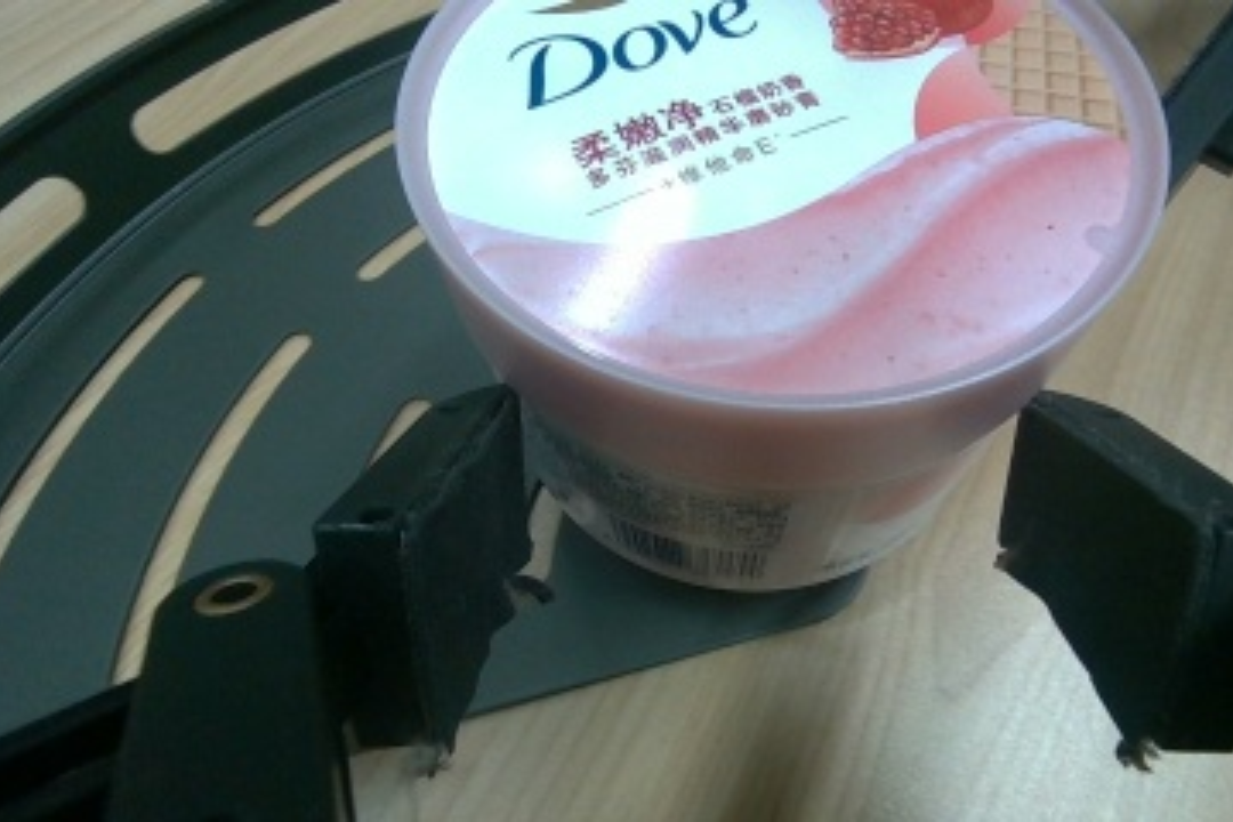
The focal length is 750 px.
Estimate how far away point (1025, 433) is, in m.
0.089
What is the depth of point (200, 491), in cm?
17.1
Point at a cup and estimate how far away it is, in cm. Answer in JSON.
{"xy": [786, 214], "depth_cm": 7.5}
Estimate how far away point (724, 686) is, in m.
0.146
